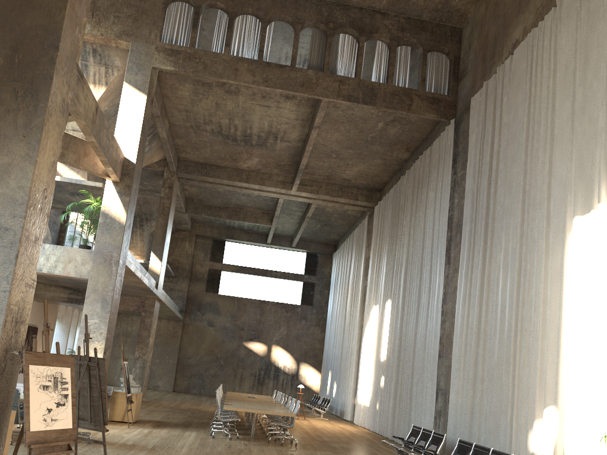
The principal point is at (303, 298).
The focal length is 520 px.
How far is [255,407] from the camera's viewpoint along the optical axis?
484 inches

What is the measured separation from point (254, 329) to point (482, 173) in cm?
1949

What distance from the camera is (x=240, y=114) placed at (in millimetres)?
16137

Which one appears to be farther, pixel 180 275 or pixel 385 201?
pixel 180 275

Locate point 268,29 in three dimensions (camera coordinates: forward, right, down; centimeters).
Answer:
(1394, -94, -718)

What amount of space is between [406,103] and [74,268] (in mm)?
9448

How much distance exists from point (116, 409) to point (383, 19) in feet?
40.5

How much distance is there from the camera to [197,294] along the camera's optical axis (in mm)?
29041

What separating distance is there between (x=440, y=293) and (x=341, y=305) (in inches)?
494

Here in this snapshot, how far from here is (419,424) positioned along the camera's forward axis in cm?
1318

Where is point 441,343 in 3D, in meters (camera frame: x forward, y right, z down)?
(12.92, 3.42, 1.14)

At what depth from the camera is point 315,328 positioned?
29691 mm

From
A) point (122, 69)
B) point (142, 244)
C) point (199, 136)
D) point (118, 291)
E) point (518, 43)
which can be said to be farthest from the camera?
point (142, 244)

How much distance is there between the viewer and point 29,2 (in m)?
5.79

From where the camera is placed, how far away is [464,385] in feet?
36.0

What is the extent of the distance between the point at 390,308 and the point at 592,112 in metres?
9.85

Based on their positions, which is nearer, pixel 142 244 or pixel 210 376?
pixel 142 244

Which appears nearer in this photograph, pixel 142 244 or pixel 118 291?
pixel 118 291

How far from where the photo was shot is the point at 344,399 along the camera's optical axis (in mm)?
21960

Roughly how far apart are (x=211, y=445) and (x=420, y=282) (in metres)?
7.30

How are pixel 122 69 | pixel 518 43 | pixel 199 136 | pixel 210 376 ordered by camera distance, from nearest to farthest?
1. pixel 518 43
2. pixel 122 69
3. pixel 199 136
4. pixel 210 376

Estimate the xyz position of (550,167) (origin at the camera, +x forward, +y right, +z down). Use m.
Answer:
(8.83, 4.19, -2.20)

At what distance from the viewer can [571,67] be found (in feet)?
28.3
